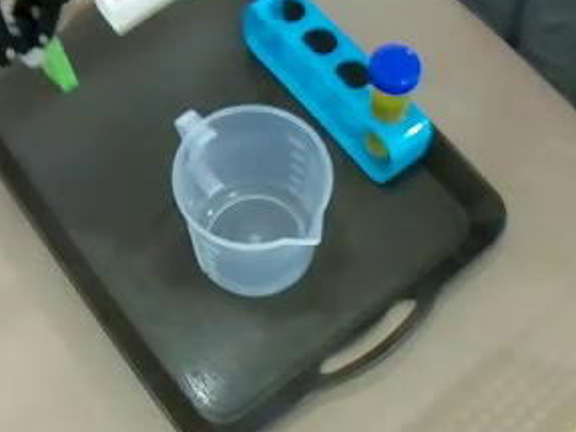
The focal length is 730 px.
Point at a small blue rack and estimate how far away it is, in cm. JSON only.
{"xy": [290, 35], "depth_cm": 53.0}
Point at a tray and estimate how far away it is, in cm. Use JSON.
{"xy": [223, 360], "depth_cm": 50.4}
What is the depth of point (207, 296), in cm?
52.0
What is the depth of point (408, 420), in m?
0.491
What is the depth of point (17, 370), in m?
0.508
